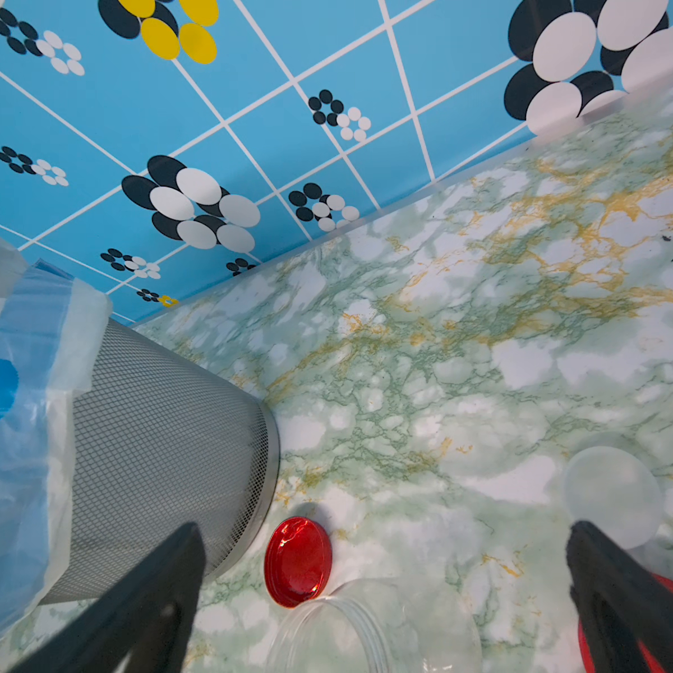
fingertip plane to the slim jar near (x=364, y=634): 3cm
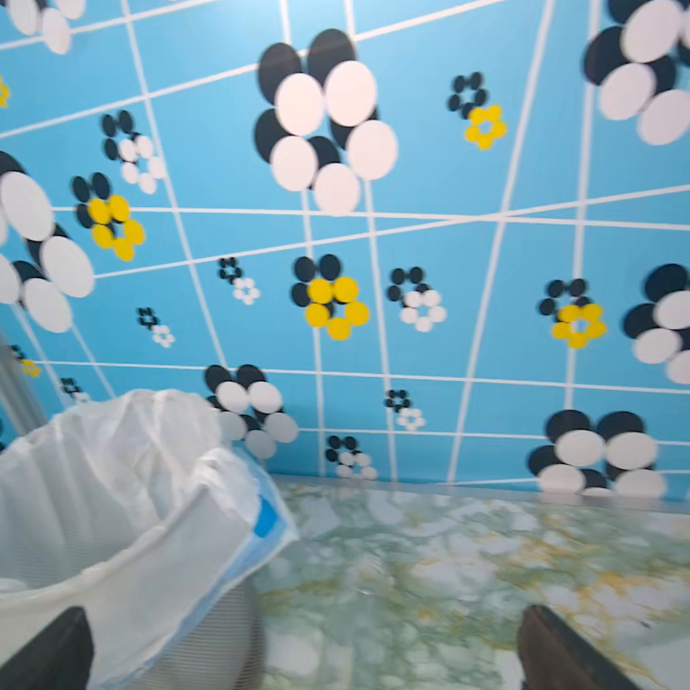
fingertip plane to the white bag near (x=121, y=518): 30cm
